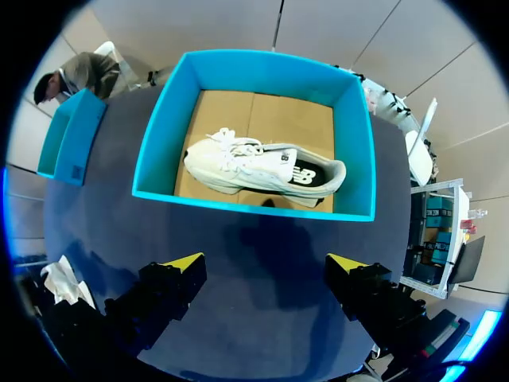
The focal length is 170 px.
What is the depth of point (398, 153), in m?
0.402
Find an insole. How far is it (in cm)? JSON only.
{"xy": [308, 174], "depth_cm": 31.0}
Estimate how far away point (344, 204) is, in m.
0.309
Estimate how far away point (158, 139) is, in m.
0.233
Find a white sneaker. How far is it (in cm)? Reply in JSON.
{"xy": [228, 163], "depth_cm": 25.9}
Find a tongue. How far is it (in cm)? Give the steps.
Position in the image: (278, 162)
Opposite edges: (255, 157), (293, 166)
Apparent size = √((293 - 255)² + (166 - 157)²) = 39 px
Physical size ≈ 6.0 cm
Depth = focal length · physical size / apparent size = 170 · 6.0 / 39 = 26.2 cm
